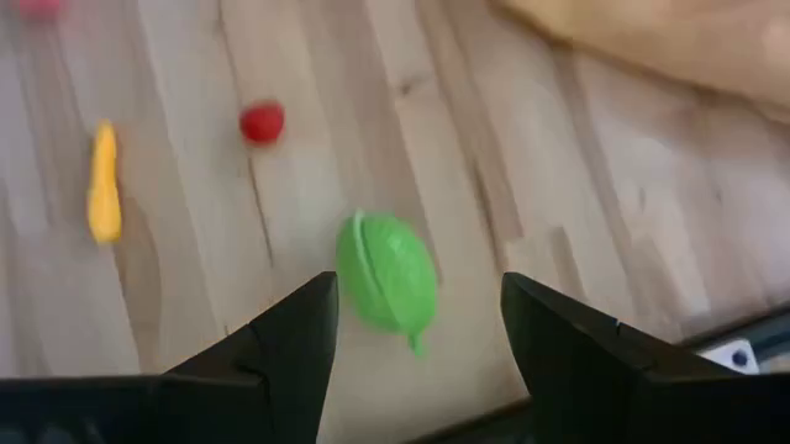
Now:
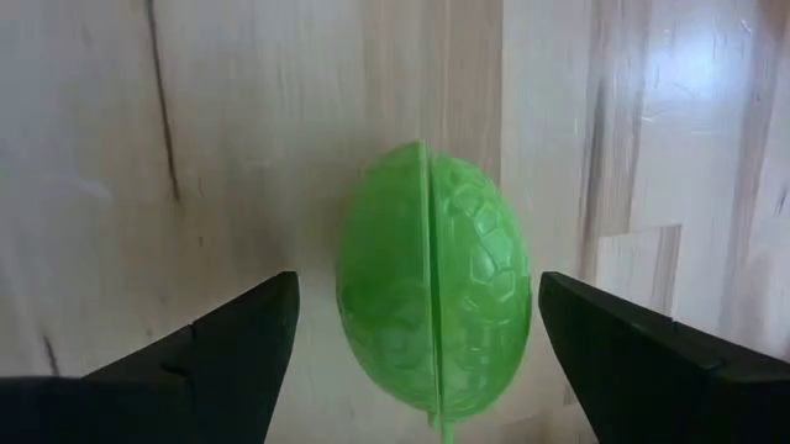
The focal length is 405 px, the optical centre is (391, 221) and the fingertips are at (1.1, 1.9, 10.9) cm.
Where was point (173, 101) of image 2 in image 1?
[267, 219]
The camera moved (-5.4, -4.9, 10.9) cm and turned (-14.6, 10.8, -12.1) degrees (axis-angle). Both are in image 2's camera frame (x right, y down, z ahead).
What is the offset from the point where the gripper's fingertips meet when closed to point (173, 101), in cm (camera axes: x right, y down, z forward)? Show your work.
Match in image 1: (267, 219)
Lens distortion: small
With the camera's turn undone = (267, 219) rotated by (14.6, -10.8, 12.1) degrees = (185, 70)
Shift in y = 70 - 101 = -31 px
Pixels from centre = 70 - 221 = -151 px
Depth = (focal length * move down - pixels from centre * move ahead) / shift = (405 * (-4.9) - (-151) * 10.9) / (-31) = (-1984.5 - (-1645.9)) / (-31) = -338.6 / (-31) = 10.9 cm
Right of the camera = (x - centre x) * depth / focal length = (173 - 391) * 10.9 / 405 = -5.9 cm
Down from the camera = (y - centre y) * depth / focal length = (101 - 221) * 10.9 / 405 = -3.2 cm
Offset = (right, down, depth) - fingertips = (-5.9, -3.2, 10.9) - (1.1, 1.9, 10.9) = (-7.0, -5.1, 0.0) cm
Is that point where the fingertips would close? no
